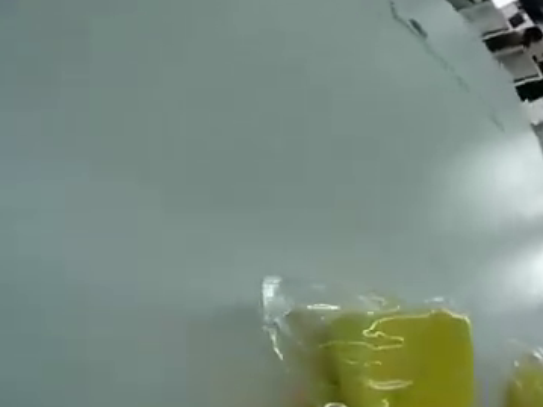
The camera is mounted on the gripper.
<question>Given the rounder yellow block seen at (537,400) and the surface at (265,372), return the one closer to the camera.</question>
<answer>the surface at (265,372)</answer>
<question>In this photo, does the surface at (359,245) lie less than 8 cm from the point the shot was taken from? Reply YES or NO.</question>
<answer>NO</answer>
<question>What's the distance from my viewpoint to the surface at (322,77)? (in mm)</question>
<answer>around 193 mm</answer>
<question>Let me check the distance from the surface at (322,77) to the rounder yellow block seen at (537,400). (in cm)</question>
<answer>around 28.8 cm</answer>
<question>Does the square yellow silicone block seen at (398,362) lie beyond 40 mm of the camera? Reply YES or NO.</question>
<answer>YES</answer>
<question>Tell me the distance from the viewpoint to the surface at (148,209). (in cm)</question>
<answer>around 11.0 cm</answer>
